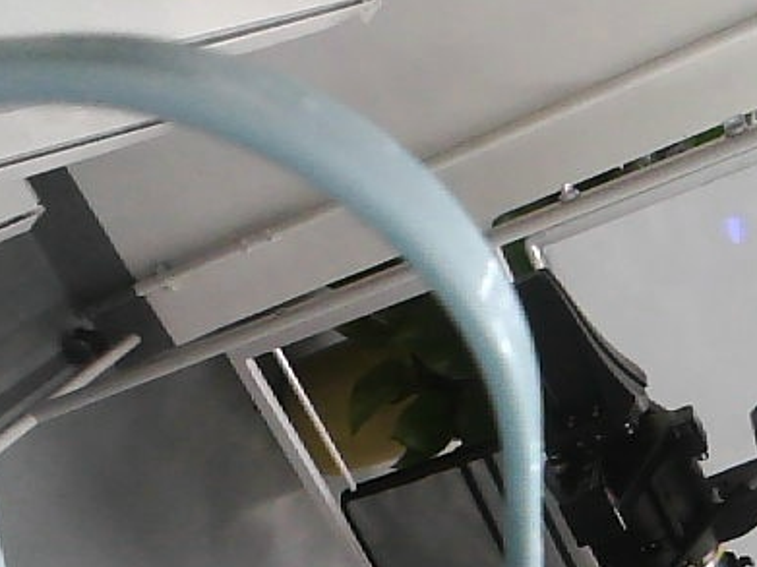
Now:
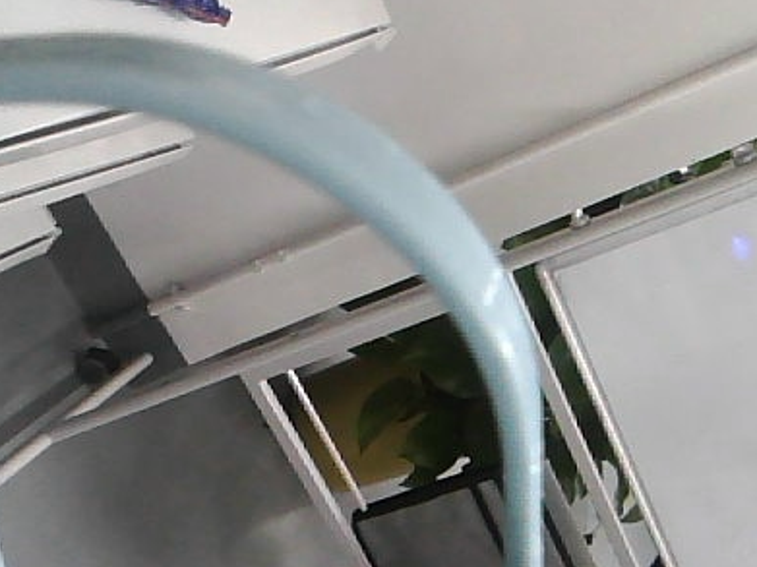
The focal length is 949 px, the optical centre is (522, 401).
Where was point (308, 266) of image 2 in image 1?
[296, 244]
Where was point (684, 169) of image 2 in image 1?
[678, 143]
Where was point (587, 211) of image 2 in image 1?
[577, 187]
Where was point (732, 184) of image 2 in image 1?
[723, 156]
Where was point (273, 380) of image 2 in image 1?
[261, 359]
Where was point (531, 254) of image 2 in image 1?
[520, 229]
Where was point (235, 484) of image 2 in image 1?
[225, 467]
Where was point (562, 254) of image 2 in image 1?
[551, 228]
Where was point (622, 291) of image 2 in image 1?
[612, 266]
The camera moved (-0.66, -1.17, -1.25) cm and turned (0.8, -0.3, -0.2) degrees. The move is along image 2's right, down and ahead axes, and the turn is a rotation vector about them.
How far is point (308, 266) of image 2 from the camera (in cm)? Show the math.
In image 1: (296, 244)
Lens distortion: small
With the camera's turn undone = (296, 244) rotated by (-0.8, 0.3, 0.2) degrees = (302, 257)
Parallax in y = 257 - 266 = -9 px, too small to triangulate
Estimated depth: about 147.6 cm
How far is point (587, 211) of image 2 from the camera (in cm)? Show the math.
In image 1: (577, 187)
Lens distortion: small
With the camera's turn undone = (577, 187) rotated by (-0.8, 0.3, 0.2) degrees = (583, 201)
Parallax in y = 201 - 211 = -10 px
Pixels from centre = 201 - 401 = -200 px
Depth = (focal length * move down - pixels from centre * move ahead) / parallax = (949 * (-1.17) - (-200) * (-1.25)) / (-10) = (-1110.33 - 250) / (-10) = -1360.33 / (-10) = 136.0 cm
